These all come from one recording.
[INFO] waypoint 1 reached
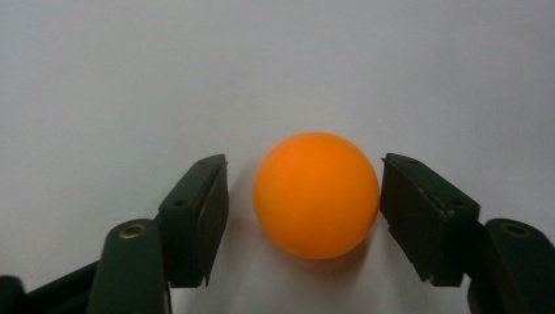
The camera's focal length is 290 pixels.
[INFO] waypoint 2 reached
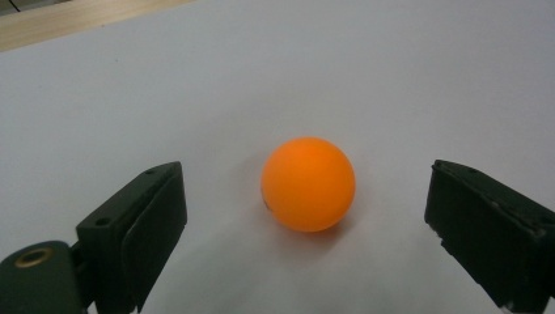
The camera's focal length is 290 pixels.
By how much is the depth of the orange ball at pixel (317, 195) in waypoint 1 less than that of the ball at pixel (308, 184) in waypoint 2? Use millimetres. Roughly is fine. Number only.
29
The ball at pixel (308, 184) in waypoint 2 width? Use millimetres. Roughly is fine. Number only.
38
